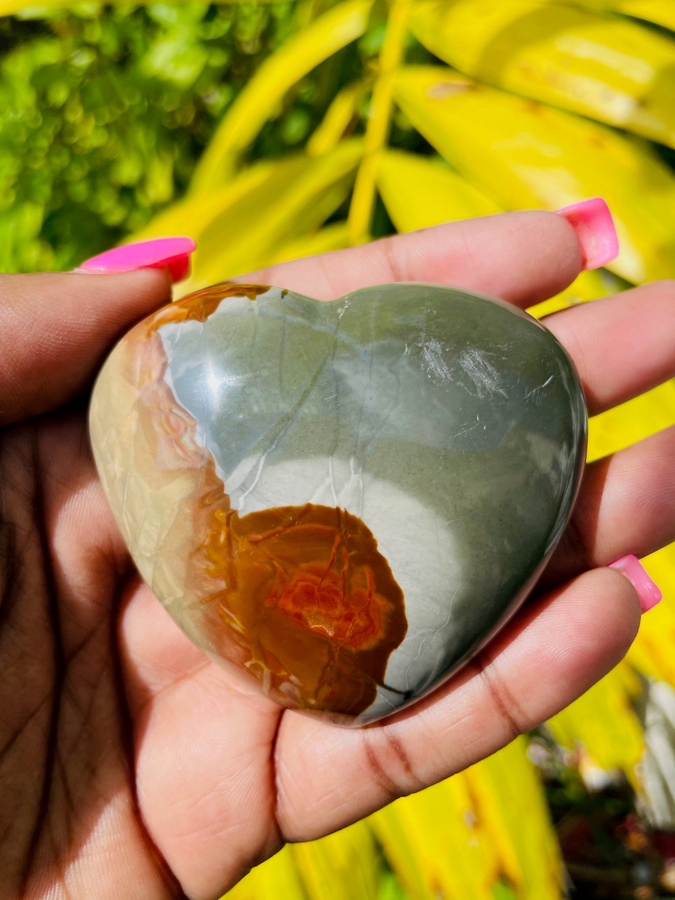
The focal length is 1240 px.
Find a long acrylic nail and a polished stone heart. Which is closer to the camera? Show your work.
Long acrylic nail: pixel (146, 257), depth: about 20.0 cm
Polished stone heart: pixel (339, 479), depth: about 16.6 cm
Comparison: 16.6 < 20.0
Closer to the camera: polished stone heart
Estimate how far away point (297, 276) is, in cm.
20.5
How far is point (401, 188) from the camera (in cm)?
22.1
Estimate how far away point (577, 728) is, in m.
0.215
